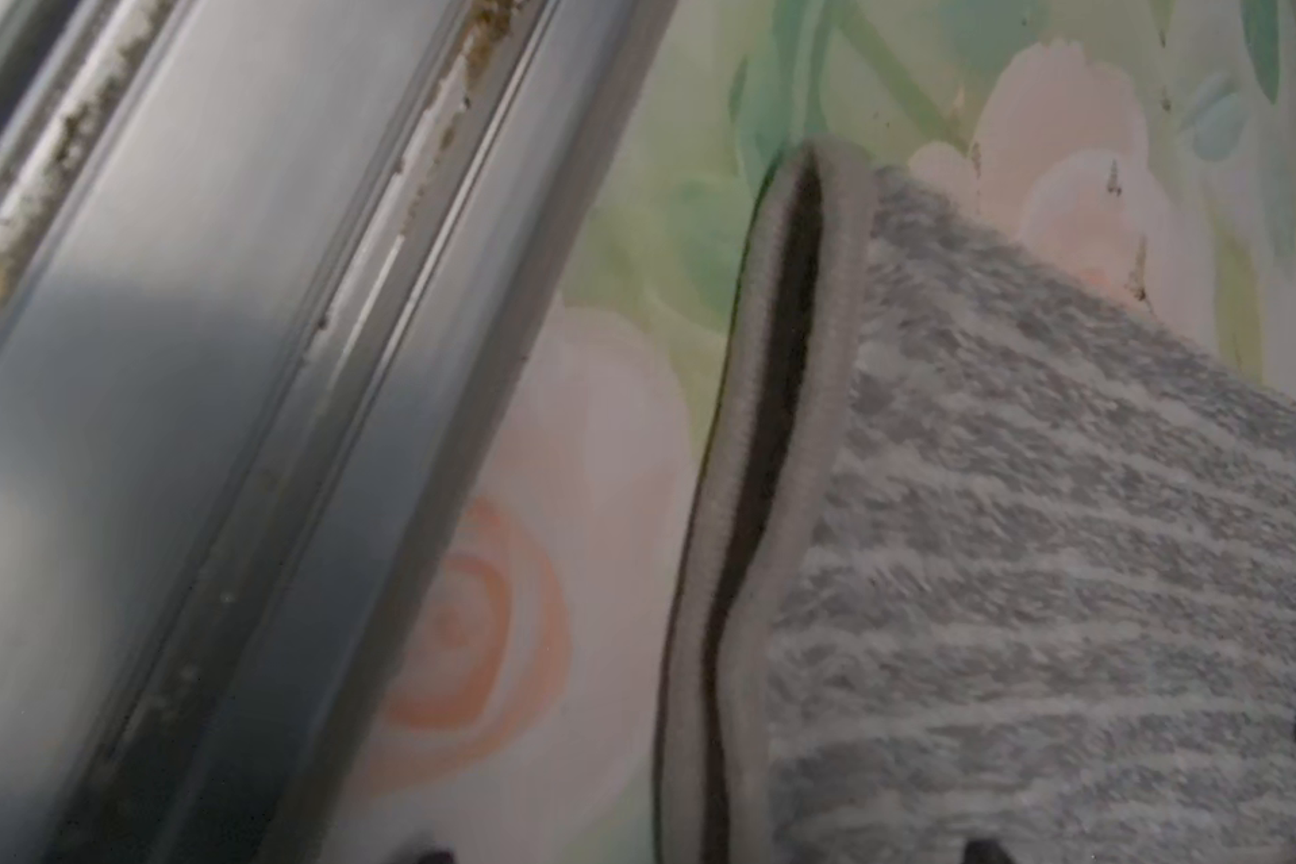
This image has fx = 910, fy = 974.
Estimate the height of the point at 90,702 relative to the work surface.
~0.0 cm
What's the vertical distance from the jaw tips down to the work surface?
~2.2 cm
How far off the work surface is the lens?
~9.3 cm
